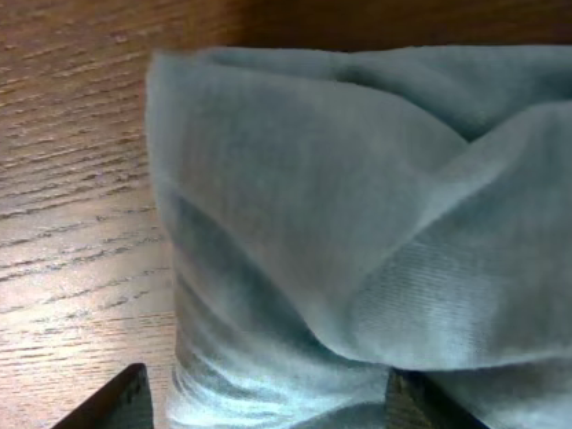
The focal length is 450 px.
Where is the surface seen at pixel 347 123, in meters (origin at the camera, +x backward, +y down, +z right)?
(-0.080, -0.016, 0.011)

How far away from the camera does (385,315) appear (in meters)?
0.084

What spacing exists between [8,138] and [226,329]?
6.2cm

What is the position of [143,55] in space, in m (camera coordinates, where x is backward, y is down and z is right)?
(-0.086, -0.030, -0.027)

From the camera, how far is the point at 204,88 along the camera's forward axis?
0.266 feet

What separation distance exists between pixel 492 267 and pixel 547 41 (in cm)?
4.5

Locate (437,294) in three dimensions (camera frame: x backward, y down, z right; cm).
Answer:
(-8.2, 1.5, 2.8)

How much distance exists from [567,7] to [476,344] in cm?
6.4

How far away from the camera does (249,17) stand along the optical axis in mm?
83

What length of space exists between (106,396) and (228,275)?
0.031m

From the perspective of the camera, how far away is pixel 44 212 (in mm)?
102

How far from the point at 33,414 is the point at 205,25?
0.136 meters

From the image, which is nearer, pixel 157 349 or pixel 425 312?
pixel 425 312

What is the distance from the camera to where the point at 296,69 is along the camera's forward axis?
0.083 metres

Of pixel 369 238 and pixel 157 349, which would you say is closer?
pixel 369 238

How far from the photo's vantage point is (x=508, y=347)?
81 millimetres

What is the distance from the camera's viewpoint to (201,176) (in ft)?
0.276

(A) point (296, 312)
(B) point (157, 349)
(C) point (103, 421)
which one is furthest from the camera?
(B) point (157, 349)

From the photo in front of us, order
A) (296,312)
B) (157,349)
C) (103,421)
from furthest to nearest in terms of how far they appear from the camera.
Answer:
(157,349), (296,312), (103,421)

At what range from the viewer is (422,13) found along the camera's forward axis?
0.083 metres

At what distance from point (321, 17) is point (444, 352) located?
66 mm

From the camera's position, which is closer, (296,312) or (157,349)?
(296,312)

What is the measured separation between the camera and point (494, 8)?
3.29 inches
